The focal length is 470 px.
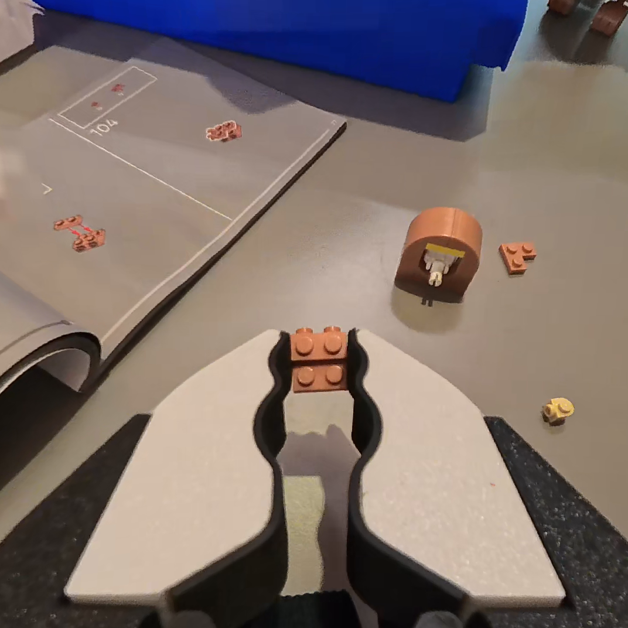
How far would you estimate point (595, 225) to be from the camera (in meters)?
0.247

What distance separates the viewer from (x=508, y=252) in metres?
0.228

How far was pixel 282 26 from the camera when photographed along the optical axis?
0.283 meters

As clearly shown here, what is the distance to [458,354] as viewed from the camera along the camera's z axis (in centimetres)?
19.8

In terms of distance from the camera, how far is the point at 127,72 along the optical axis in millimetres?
285

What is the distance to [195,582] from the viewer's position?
0.059m

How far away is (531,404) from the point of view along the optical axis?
18.6 centimetres
